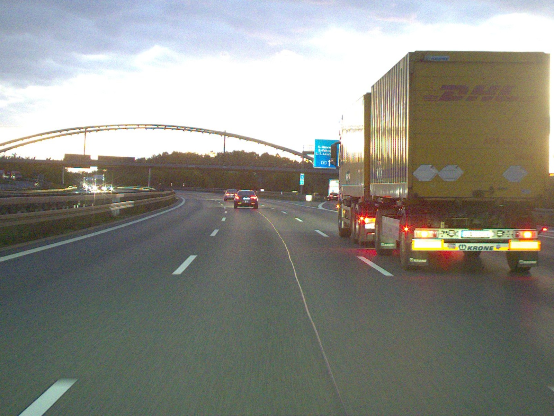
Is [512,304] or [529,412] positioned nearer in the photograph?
[529,412]

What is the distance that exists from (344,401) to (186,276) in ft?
37.0

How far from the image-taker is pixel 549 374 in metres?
9.69

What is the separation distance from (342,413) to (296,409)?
1.09 ft

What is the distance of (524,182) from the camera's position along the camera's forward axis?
20.0 m

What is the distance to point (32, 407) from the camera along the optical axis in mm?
8159

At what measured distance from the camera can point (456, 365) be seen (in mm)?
10122

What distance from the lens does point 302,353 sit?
10.9 metres

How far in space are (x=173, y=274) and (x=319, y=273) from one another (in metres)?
2.53

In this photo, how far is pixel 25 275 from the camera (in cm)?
1960

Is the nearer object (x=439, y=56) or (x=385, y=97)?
(x=439, y=56)

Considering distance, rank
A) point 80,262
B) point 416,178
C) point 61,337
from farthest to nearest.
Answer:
point 80,262 → point 416,178 → point 61,337

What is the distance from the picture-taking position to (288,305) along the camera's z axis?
1525 centimetres

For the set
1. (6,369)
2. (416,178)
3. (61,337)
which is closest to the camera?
(6,369)

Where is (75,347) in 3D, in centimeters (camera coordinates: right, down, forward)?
(-190, 130, 1118)

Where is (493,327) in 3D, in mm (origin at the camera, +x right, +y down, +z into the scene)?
(2368, 1294, 12939)

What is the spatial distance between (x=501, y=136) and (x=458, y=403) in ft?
40.0

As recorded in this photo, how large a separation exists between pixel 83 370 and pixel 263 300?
629 centimetres

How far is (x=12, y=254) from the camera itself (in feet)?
81.5

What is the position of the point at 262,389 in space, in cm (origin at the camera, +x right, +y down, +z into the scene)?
(-11, 135, 892)

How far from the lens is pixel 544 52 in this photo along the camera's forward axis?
65.5 ft

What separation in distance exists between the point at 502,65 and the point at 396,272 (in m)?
4.02

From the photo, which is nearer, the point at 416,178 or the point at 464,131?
the point at 464,131
